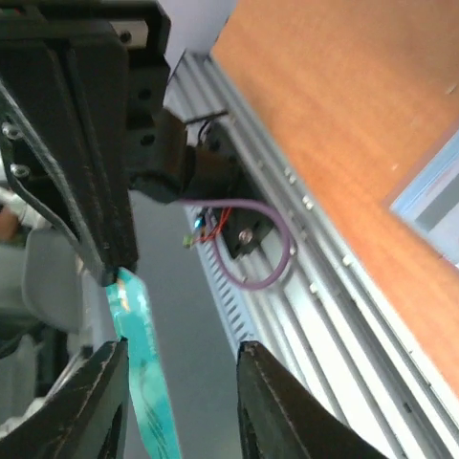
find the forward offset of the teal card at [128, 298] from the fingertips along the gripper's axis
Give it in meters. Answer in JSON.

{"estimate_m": 0.019}

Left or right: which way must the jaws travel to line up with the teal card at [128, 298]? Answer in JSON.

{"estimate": "left"}

